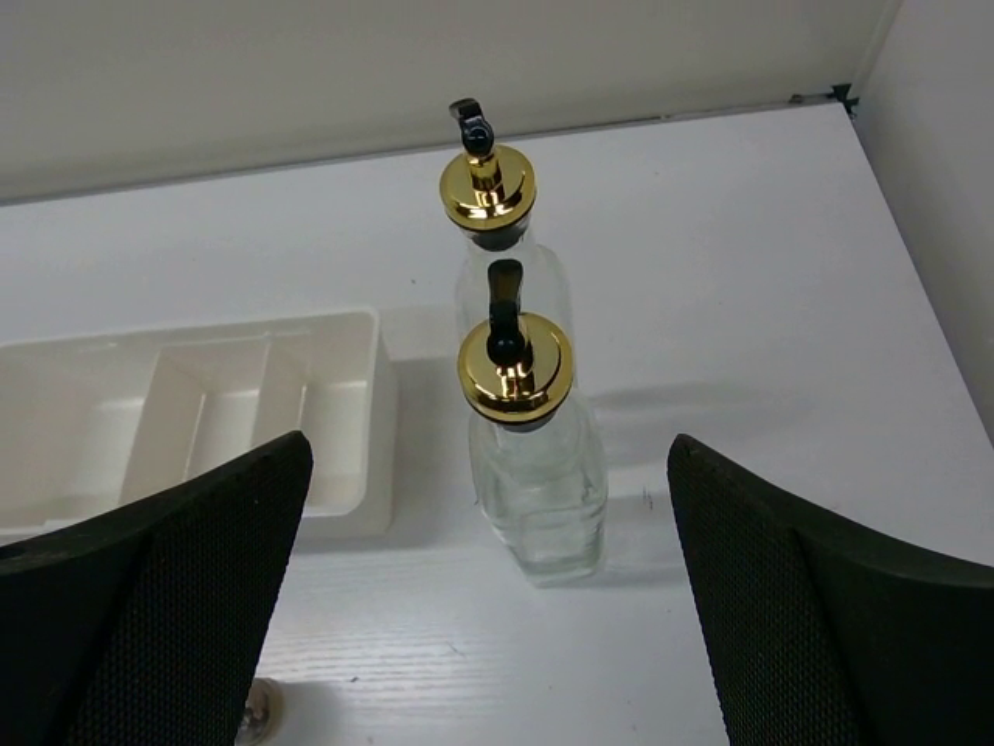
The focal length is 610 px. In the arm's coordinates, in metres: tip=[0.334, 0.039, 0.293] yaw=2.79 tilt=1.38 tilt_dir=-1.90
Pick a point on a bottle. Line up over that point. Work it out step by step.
Bottle: at (536, 451)
Where the gripper would land: (565, 609)
Offset right in the picture ≈ 0.005 m (as if seen from straight overhead; perspective puts the point's pixel left of the landing spot)
Offset up in the picture ≈ 0.024 m
Picture right, in the arm's axes = (cos(yaw), sin(yaw)) = (cos(2.79), sin(2.79)) = (-0.939, 0.344)
Picture up, in the arm's axes = (-sin(yaw), cos(yaw)) = (-0.344, -0.939)
Move = offset right × picture right + offset up × picture up = 0.005 × (-0.939, 0.344) + 0.024 × (-0.344, -0.939) = (-0.013, -0.021) m
Goal = tip + move = (0.334, 0.039) + (-0.013, -0.021) = (0.321, 0.018) m
Distance to move = √((-0.013)² + (-0.021)²) = 0.025 m
Already lined up (within 0.02 m)? 0.025 ≥ 0.02, so no
